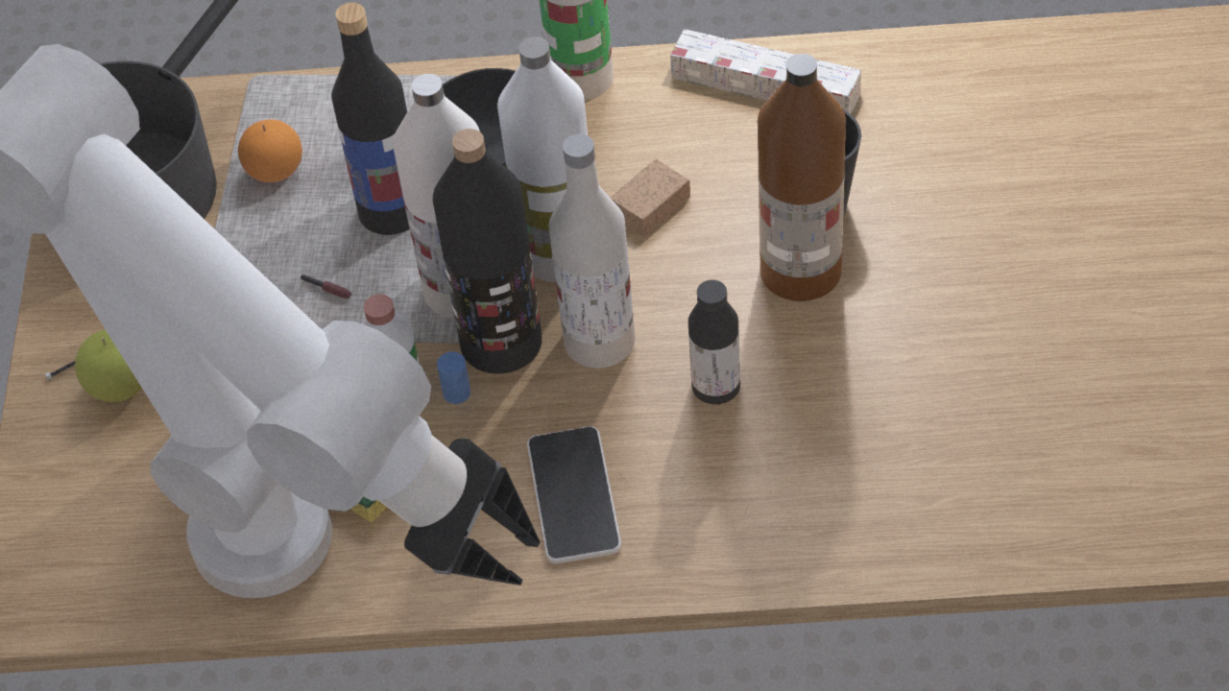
The point at 613,40 has a depth from the camera of 399 cm.
The range from the camera to the cylinder at 453,377 is 232 cm.
The box at 752,68 is at a depth of 258 cm.
